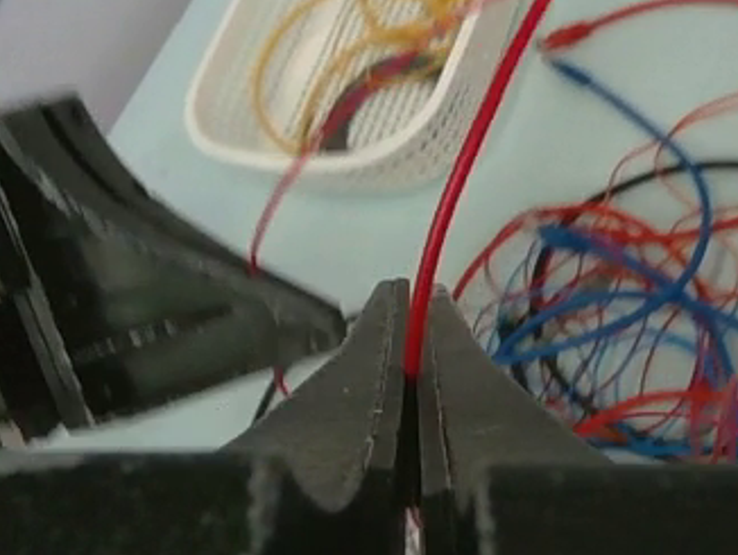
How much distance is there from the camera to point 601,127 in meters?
0.609

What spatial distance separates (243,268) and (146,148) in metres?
0.605

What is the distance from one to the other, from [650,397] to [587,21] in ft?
0.983

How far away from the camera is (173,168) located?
2.681 feet

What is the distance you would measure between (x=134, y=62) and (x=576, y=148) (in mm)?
534

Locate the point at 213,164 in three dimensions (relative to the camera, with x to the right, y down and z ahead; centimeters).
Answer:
(-13.7, -10.1, 79.0)

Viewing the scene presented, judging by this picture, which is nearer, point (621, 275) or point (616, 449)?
point (616, 449)

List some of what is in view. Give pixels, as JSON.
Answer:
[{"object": "thin red cable", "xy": [490, 100]}]

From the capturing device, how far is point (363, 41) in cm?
75.2

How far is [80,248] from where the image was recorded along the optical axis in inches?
10.71

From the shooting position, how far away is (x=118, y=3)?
0.909 meters

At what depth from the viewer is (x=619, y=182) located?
584 millimetres

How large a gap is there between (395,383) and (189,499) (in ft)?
0.213

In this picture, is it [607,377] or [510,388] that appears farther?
[607,377]

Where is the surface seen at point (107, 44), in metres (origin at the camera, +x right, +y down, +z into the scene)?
(-0.270, -0.241, 0.911)

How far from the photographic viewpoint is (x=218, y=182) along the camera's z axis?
77.8cm

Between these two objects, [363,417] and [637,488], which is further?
[363,417]

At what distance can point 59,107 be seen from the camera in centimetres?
28.8
